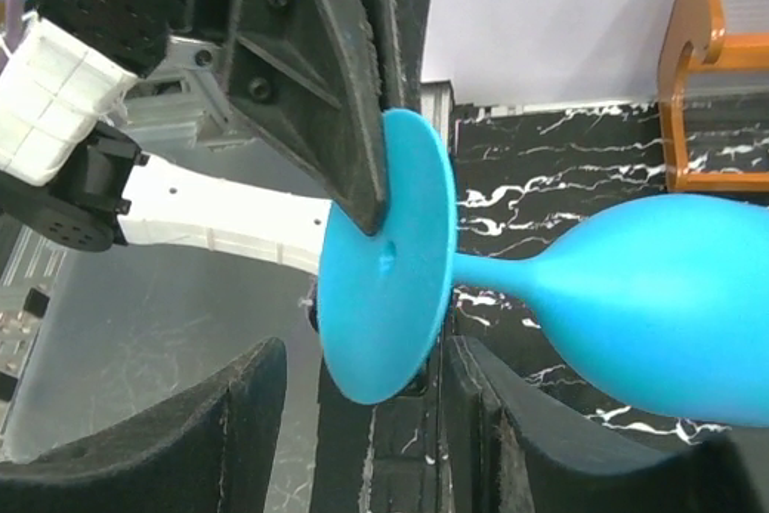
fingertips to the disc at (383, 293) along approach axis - 1.0 cm
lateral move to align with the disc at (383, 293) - 0.5 cm right
